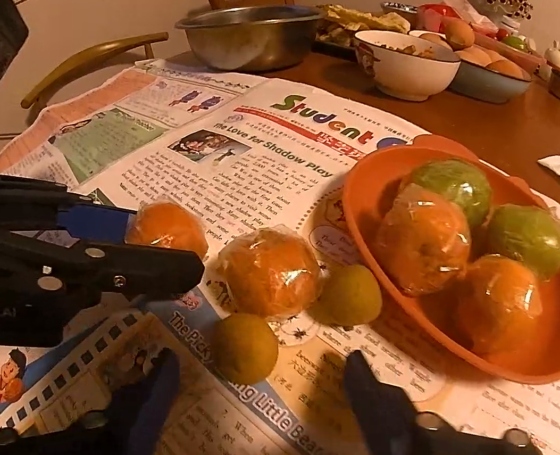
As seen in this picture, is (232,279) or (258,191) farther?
(258,191)

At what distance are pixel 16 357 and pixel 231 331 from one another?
12.5 cm

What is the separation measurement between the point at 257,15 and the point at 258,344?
1.551 feet

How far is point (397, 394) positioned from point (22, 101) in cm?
98.0

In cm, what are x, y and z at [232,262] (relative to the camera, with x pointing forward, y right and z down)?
(12.7, -1.9, 1.4)

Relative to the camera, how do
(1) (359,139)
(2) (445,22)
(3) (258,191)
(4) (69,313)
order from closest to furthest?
(4) (69,313), (3) (258,191), (1) (359,139), (2) (445,22)

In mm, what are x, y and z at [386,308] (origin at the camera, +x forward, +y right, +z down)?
(141, 49, 36)

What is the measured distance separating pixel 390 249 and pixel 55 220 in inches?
6.12

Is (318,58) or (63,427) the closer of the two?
(63,427)

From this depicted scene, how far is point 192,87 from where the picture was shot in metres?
0.34

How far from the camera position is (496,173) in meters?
0.18

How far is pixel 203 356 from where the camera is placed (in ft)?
0.42

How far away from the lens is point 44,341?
6.8 cm

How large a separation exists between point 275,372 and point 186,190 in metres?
0.13

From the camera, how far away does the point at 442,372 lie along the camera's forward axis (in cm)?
11.8

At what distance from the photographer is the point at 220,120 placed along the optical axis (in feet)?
0.88

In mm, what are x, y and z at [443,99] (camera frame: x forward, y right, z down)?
(324, 188, -154)

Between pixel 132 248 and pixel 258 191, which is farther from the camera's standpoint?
pixel 258 191

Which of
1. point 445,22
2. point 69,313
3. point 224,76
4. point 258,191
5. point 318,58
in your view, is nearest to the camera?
point 69,313

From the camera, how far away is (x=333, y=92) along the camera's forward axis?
0.32 meters

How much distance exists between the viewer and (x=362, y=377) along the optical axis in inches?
3.79

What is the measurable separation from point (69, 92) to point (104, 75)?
0.13 metres

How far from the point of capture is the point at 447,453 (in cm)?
5.6
